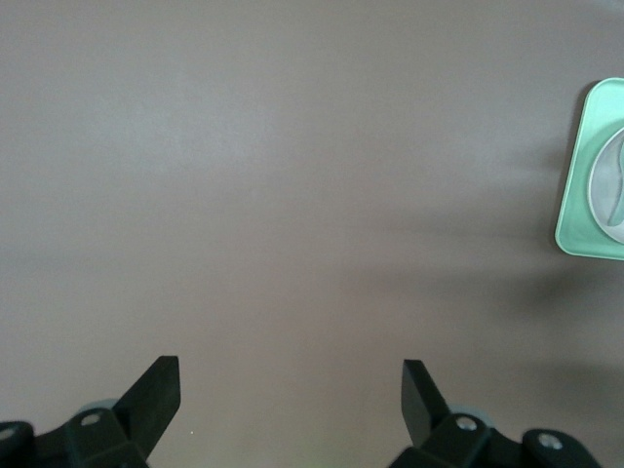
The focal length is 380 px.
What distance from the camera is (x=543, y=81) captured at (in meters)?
0.561

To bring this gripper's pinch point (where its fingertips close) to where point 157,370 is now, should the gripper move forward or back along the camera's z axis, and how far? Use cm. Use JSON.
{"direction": "back", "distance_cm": 2.9}

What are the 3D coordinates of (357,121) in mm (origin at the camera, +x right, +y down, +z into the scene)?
(64, -176, 570)

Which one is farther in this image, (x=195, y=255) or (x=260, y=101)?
(x=195, y=255)

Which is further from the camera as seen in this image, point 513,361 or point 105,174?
point 513,361

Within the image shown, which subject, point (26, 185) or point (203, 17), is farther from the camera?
point (26, 185)

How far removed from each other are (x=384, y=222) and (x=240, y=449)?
469mm

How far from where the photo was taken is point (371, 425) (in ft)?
2.136

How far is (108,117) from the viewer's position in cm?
56.8

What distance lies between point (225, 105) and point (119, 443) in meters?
0.543

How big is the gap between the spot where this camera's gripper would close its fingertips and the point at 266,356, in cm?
49.1

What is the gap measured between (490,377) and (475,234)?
0.250 metres

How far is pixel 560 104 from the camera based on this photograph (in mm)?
566

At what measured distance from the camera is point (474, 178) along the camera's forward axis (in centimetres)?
58.4

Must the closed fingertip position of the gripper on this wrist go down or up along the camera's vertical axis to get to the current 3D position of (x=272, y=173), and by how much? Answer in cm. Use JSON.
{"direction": "up", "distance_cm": 16.2}

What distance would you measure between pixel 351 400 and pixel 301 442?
0.118 meters

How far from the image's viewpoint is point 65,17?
1.790 feet

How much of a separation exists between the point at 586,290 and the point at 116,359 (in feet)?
2.586

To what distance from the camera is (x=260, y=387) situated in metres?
0.640

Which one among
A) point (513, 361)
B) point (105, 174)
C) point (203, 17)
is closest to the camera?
point (203, 17)

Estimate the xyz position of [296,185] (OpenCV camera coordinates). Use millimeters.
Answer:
(-28, -81, 585)

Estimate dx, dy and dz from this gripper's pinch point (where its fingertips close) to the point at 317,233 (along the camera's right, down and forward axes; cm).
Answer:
(1.4, -7.0, 43.3)

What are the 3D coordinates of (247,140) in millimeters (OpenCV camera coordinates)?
(-103, -148, 574)

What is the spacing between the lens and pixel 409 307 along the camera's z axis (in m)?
0.617

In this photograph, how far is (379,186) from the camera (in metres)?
0.586

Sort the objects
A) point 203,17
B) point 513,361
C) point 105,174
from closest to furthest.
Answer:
1. point 203,17
2. point 105,174
3. point 513,361

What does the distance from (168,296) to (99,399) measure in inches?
8.90
